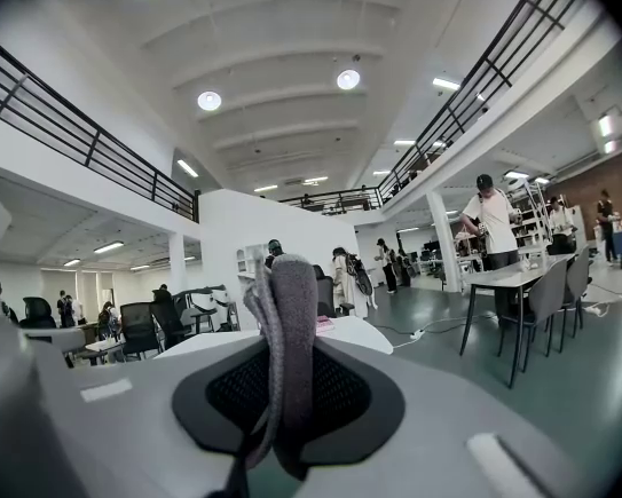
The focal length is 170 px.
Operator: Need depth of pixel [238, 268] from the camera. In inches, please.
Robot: 150.5
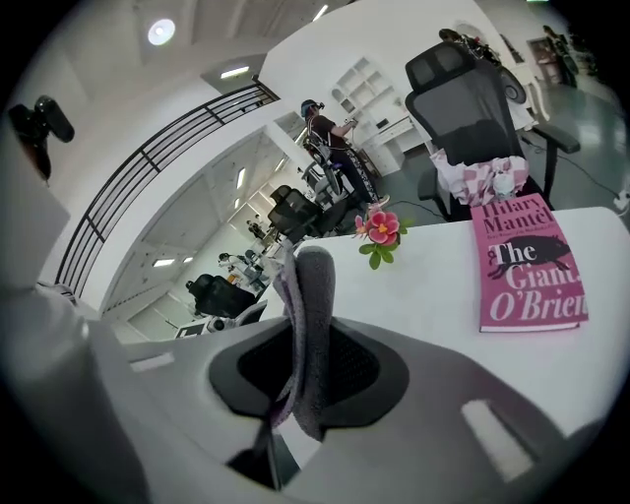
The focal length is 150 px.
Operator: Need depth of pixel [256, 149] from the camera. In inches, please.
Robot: 145.6
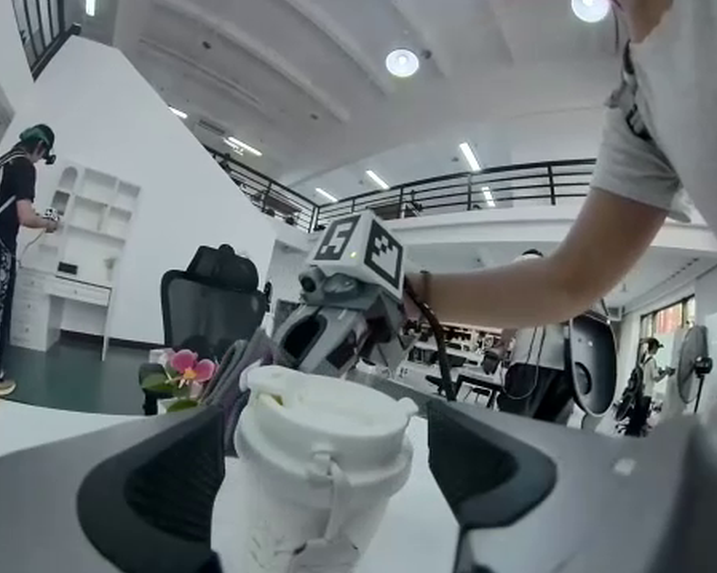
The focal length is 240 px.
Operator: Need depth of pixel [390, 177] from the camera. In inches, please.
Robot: 292.2
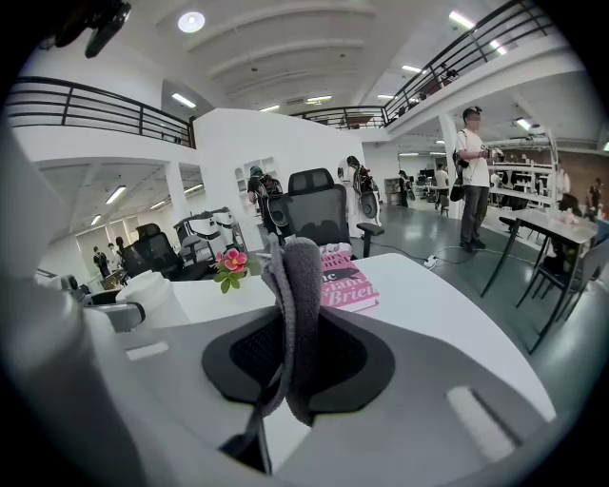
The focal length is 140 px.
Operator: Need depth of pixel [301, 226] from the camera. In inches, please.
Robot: 43.5
